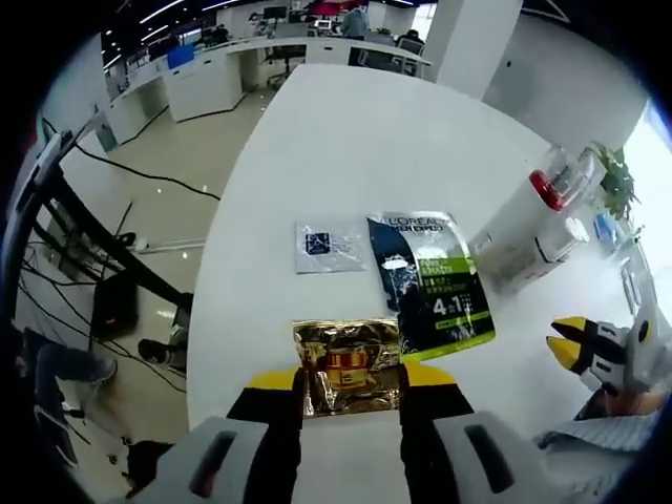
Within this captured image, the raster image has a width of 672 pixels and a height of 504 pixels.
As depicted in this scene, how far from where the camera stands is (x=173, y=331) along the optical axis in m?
0.593

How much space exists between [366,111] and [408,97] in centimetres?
22.0

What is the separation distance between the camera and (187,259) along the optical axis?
0.938 metres

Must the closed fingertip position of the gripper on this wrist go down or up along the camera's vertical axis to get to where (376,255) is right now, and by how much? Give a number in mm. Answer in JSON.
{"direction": "up", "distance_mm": 60}

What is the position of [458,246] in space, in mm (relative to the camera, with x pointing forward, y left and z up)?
(228, -127, 22)

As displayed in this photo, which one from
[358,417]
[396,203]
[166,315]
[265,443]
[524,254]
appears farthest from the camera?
[166,315]

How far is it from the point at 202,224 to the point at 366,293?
1216 millimetres

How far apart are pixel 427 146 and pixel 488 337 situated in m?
0.310

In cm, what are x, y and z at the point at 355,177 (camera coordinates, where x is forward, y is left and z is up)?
(25.5, -1.1, 10.6)

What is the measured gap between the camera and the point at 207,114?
1630mm

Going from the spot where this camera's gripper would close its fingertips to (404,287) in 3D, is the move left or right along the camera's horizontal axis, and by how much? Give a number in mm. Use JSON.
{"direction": "right", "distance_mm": 56}

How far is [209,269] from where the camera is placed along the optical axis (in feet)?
0.589

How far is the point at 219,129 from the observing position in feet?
4.857

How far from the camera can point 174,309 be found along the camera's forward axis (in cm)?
79.5

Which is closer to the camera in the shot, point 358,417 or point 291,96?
point 358,417

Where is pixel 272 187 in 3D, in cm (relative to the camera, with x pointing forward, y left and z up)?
(23.3, 8.4, 8.9)

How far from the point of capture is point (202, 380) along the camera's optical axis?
13.5 centimetres

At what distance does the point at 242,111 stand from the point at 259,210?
228.0cm

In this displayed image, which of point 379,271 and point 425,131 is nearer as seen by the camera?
point 379,271

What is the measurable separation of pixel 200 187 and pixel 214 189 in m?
0.135

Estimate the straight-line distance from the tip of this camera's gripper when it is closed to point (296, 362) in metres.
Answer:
0.053

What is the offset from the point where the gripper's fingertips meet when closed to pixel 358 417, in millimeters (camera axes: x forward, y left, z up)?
(17, -12, -66)

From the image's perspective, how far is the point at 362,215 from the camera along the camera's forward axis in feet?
0.749

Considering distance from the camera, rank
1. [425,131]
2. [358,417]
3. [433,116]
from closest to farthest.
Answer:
[358,417] → [425,131] → [433,116]

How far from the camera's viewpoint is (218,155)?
1308 mm

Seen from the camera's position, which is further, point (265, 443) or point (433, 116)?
point (433, 116)

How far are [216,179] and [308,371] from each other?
1.510m
